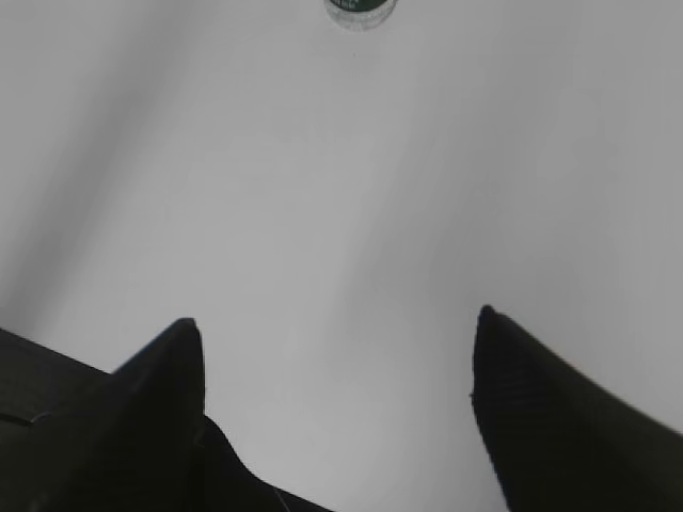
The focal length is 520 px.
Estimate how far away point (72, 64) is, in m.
0.438
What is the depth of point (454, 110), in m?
0.423
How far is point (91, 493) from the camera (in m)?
0.067
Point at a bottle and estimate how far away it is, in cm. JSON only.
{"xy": [352, 16], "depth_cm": 44.5}
